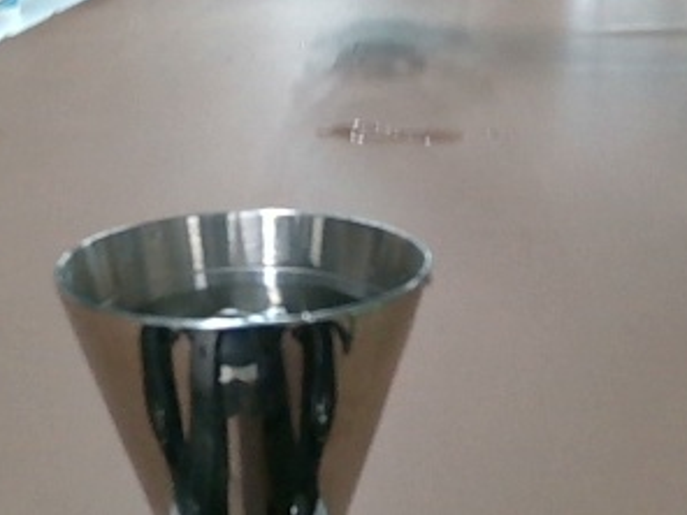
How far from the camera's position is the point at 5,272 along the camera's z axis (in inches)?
20.80

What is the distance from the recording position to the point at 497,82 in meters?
0.929

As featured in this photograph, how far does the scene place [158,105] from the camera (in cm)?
87.6

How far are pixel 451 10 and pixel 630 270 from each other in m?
0.896

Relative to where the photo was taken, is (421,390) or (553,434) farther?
(421,390)

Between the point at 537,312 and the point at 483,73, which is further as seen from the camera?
the point at 483,73

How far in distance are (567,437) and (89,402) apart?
0.684 ft

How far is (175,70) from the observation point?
1.002 m

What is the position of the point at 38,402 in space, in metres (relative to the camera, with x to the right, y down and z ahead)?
(-0.137, 0.065, 0.401)

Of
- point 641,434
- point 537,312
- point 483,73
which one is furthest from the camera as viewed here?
point 483,73

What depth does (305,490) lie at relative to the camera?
11.1 cm

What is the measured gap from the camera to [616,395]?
40.3cm

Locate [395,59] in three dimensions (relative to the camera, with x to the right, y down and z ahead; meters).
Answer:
(0.060, -0.229, 1.044)

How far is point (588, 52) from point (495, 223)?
21.88 inches

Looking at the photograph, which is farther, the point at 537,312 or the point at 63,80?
the point at 63,80

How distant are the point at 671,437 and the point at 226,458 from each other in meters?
0.311

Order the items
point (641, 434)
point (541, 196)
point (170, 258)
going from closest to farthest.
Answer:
1. point (170, 258)
2. point (641, 434)
3. point (541, 196)

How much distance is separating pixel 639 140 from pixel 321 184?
0.277m

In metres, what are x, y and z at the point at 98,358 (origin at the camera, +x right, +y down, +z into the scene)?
(-0.029, 0.012, 0.107)

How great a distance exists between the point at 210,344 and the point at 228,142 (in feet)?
2.211

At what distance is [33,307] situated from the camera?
487 mm

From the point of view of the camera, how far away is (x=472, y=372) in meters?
0.423

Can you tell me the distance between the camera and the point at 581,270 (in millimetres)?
519
